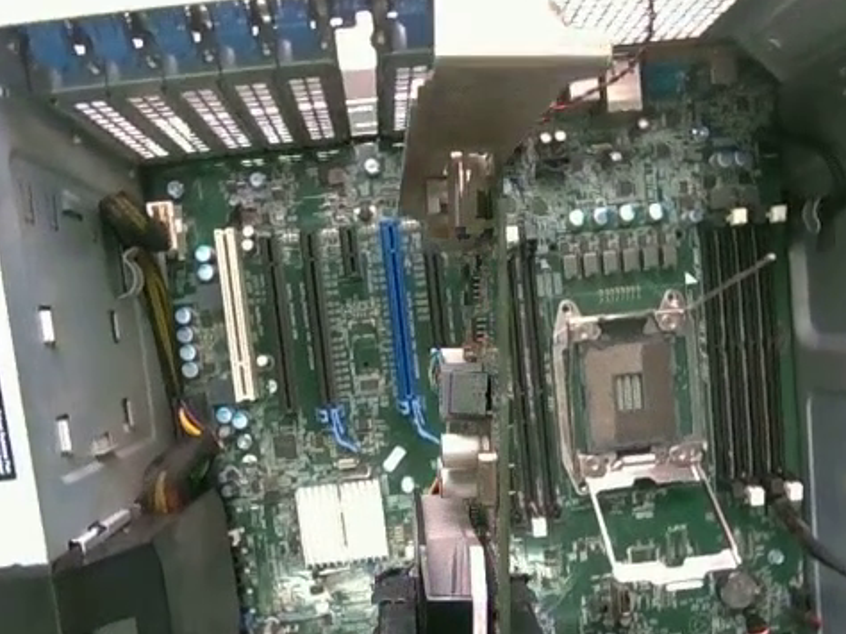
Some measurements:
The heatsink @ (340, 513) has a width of 0.044 m.
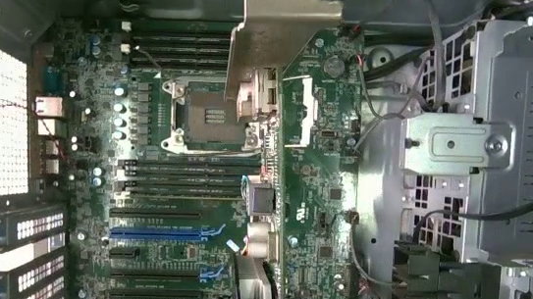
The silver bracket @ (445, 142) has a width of 0.048 m.
